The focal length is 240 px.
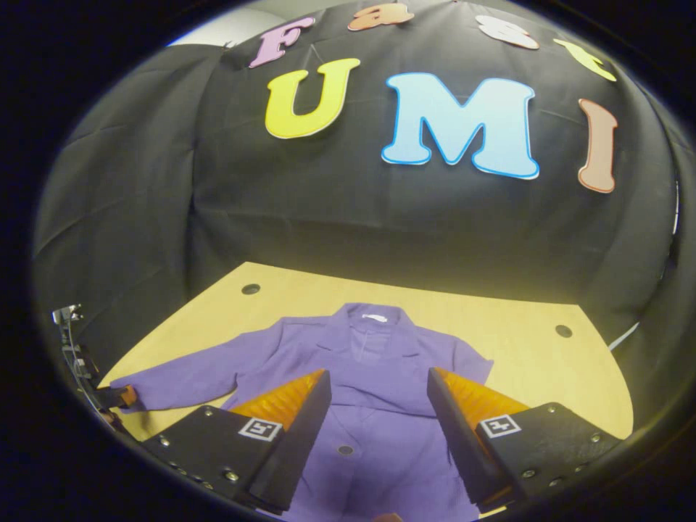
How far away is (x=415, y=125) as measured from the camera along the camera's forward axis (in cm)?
44.0

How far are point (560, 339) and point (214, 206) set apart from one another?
3.948 ft

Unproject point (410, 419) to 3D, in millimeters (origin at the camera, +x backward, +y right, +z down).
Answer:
(-238, 75, 243)

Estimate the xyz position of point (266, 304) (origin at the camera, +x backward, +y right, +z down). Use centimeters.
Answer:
(-55.7, -20.8, 12.3)

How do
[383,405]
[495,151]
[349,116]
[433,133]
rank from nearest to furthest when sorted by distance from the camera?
[383,405]
[495,151]
[433,133]
[349,116]

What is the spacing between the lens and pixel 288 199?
2.142 feet

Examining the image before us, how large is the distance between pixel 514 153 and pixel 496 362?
500 mm

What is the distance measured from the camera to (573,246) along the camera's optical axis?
0.40 m

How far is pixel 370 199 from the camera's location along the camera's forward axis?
55.9 centimetres

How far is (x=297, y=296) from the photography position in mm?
590

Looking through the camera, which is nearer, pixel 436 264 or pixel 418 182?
pixel 418 182

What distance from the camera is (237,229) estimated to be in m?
0.77

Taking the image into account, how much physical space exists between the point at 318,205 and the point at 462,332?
0.51 m

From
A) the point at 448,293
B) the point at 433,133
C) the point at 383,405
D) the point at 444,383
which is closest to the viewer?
the point at 444,383

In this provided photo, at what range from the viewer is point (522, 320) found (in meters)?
0.45

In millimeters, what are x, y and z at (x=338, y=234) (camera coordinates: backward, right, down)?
(-634, -28, -82)

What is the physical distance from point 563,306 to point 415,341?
0.52 m

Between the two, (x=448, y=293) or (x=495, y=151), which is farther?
(x=448, y=293)

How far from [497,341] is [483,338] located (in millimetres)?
34

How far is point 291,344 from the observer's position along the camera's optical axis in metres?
0.41

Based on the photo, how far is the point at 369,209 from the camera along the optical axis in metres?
0.57

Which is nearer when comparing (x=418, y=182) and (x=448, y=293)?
(x=418, y=182)

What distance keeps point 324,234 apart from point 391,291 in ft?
0.84
